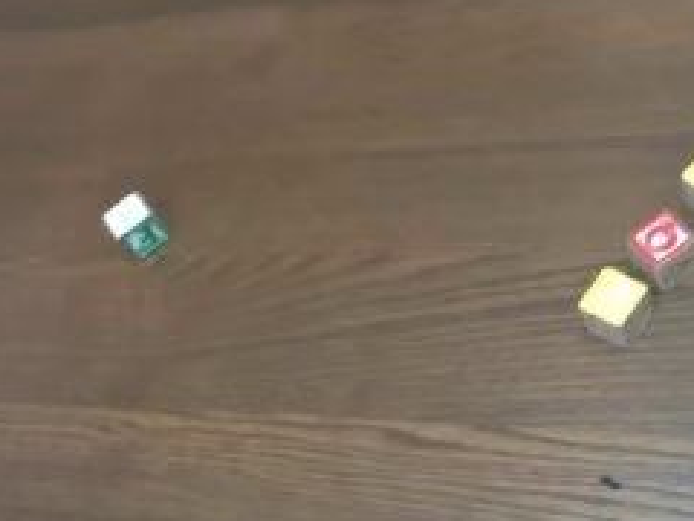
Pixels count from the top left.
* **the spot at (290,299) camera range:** 65.7 centimetres.
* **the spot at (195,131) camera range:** 79.2 centimetres.
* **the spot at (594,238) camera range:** 58.0 centimetres.
